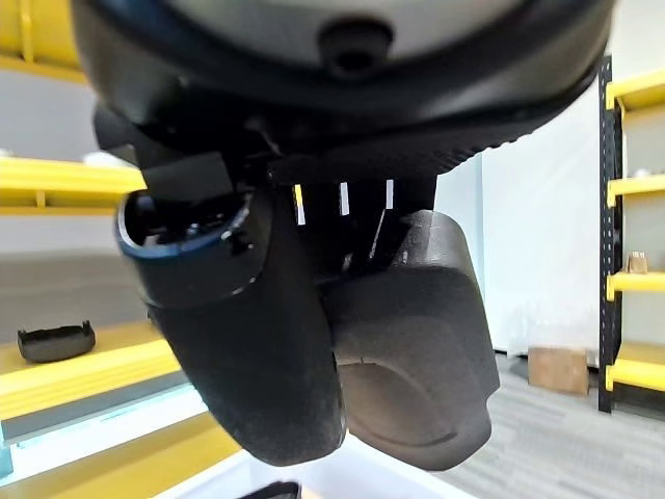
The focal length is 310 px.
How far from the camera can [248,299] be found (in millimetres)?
67

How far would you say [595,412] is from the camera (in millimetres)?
1304

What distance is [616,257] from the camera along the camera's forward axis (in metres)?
1.261

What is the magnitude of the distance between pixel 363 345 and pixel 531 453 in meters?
1.403

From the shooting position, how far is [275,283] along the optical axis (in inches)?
2.67

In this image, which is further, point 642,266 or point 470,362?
point 642,266

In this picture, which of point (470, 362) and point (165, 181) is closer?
point (165, 181)

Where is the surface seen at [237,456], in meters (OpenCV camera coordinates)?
(-0.140, 0.299, 0.478)

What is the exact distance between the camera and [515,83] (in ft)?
0.157

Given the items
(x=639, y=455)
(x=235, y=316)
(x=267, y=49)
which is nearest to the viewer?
(x=267, y=49)

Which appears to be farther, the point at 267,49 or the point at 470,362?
the point at 470,362

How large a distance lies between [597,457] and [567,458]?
0.326 ft

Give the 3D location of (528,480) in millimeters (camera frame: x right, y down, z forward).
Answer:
(629, 698, 986)

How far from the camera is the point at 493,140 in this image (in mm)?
58

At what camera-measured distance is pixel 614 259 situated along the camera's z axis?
124.2 centimetres

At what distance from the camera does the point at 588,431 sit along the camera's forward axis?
118.4cm

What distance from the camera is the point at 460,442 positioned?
0.163 metres

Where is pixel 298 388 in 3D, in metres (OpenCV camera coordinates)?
(-0.008, 0.032, 0.079)

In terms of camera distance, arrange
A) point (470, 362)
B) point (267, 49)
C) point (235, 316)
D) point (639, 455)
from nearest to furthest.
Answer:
1. point (267, 49)
2. point (235, 316)
3. point (470, 362)
4. point (639, 455)

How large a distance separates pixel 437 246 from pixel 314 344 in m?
0.045

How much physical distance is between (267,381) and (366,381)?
0.039m

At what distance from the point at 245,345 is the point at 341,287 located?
0.094 feet

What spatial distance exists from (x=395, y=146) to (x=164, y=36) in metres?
0.038
